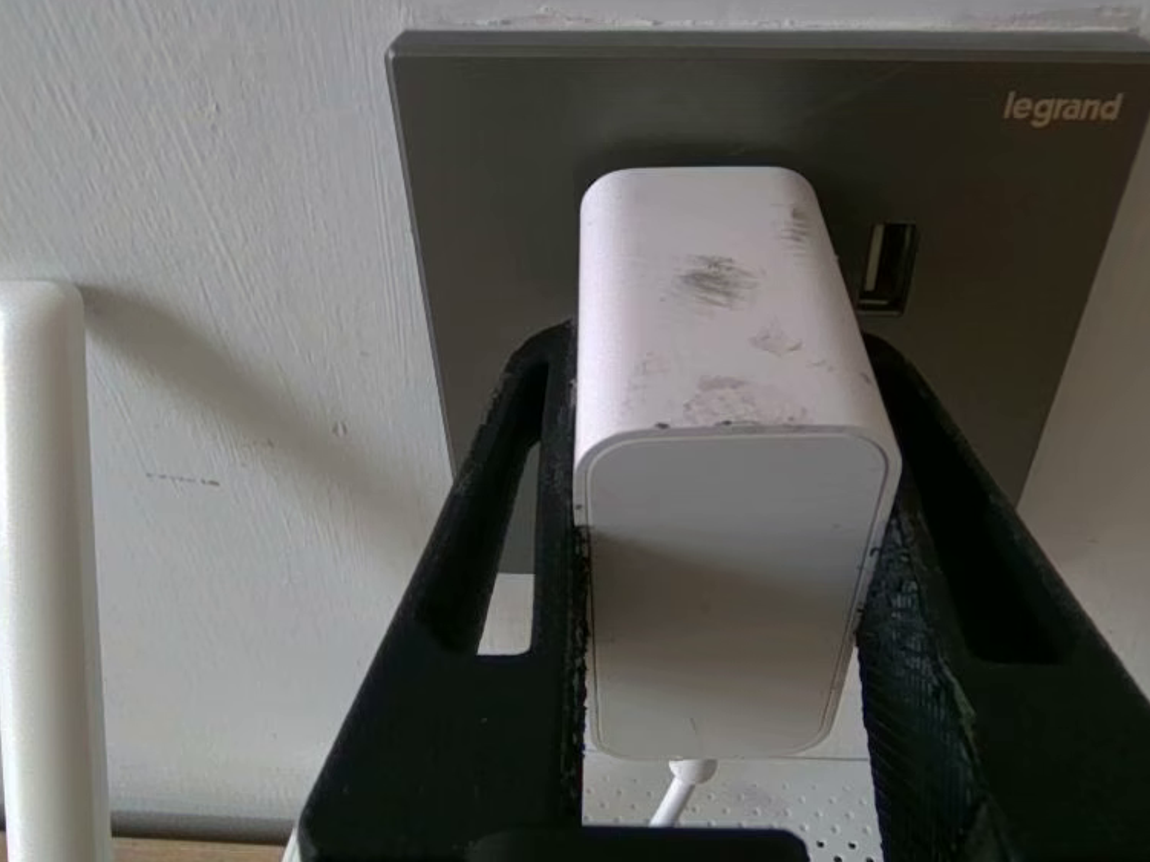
What's the grasp width for the adapter located at (722, 447)? Tell me briefly.
=> Best guess: 0.030 meters.
Is the adapter located at (722, 447) farther from the camera than the wall socket located at (991, 233), or is it the other way around? Tell me briefly.
=> The wall socket is the farther one.
How long would a straight line from the wall socket located at (991, 233) to the adapter located at (722, 447) be? Tell me briefly.
=> I get 0.057 meters.
What is the real-world size of the adapter located at (722, 447) at its longest? Tell me briefly.
=> Approximately 0.070 meters.
